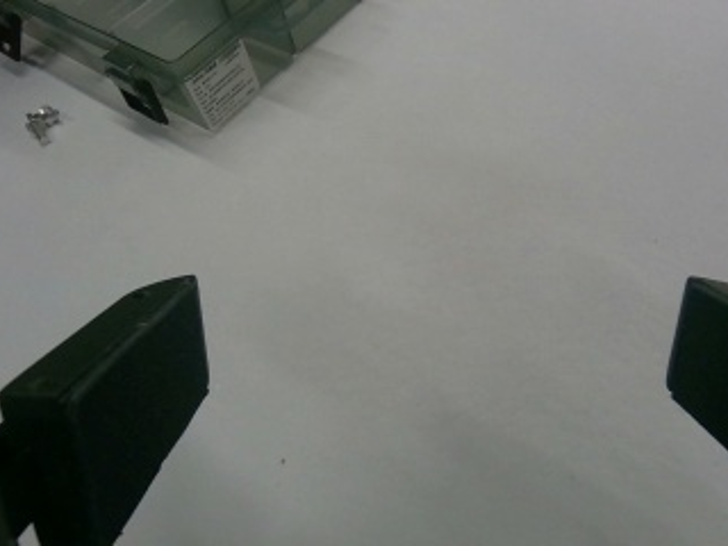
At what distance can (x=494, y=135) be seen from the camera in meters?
0.217

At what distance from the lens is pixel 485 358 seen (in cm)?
16.9

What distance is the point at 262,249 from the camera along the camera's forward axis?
20.8 centimetres

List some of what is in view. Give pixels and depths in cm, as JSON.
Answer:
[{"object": "screw", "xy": [42, 121], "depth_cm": 26.8}, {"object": "label", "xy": [219, 71], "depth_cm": 22.5}]

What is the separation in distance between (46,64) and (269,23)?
0.510 feet

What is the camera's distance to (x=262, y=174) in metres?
0.228

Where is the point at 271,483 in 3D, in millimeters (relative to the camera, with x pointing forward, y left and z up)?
(161, 30, -68)

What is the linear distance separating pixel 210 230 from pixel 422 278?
0.095m

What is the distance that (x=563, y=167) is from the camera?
0.203 meters

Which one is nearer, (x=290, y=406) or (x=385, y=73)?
(x=290, y=406)

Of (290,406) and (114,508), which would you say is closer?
(114,508)

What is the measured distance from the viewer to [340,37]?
26.8cm

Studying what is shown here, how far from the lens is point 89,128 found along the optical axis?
0.263 metres

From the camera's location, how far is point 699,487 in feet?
0.456

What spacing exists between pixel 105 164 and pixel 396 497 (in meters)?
0.207

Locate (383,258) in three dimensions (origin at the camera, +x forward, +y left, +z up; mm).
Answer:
(196, -8, 6)

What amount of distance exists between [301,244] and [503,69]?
13.2 centimetres

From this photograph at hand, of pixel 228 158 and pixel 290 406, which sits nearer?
pixel 290 406
